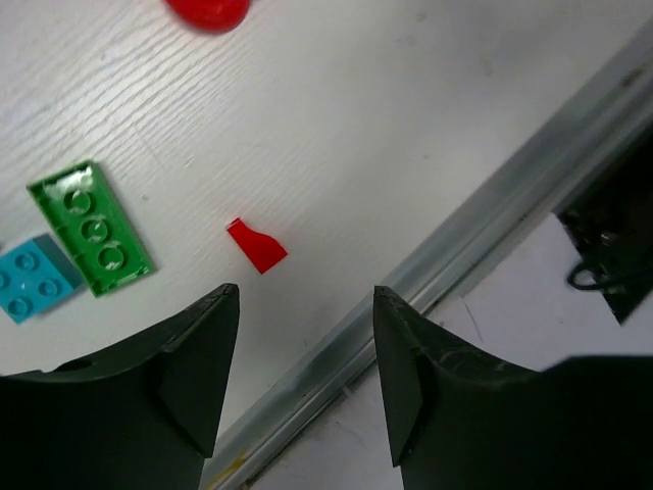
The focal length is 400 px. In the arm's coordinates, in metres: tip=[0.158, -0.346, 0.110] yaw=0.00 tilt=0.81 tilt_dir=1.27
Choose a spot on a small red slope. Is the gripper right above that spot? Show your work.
Small red slope: at (255, 247)
Spot straight below the gripper: (269, 262)
Error right in the image ≈ -0.008 m
Error up in the image ≈ 0.009 m
Image right, in the arm's axes = (cos(yaw), sin(yaw)) = (cos(0.00), sin(0.00)) = (1.000, 0.000)
Image up, in the arm's axes = (-sin(yaw), cos(yaw)) = (0.000, 1.000)
Move = error right × image right + error up × image up = -0.008 × (1.000, 0.000) + 0.009 × (0.000, 1.000) = (-0.008, 0.009) m
Target = tip + move = (0.158, -0.346) + (-0.008, 0.009) = (0.150, -0.337) m
Length of the move = √((-0.008)² + 0.009²) = 0.012 m
Lined up (within 0.02 m)? 0.012 < 0.02, so yes
